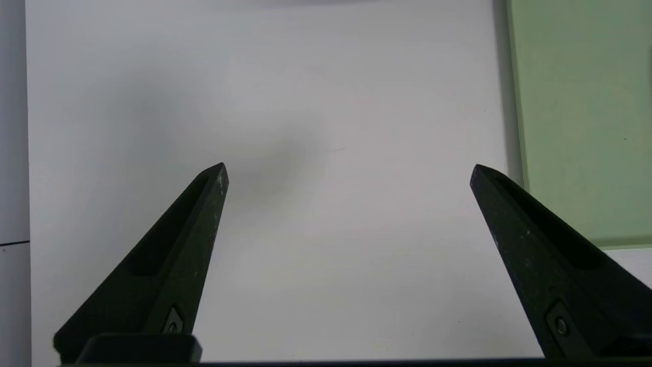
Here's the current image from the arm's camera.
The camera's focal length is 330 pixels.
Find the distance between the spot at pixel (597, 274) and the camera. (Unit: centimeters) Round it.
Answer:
about 7 cm
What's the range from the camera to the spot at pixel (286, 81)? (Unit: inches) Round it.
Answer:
about 11 in
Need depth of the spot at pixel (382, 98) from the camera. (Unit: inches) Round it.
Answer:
about 11 in
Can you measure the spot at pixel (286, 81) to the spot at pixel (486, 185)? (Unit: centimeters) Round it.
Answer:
about 22 cm
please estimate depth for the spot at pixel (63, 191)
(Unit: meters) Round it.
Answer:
about 0.29 m
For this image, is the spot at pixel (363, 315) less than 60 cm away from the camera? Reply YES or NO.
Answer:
YES
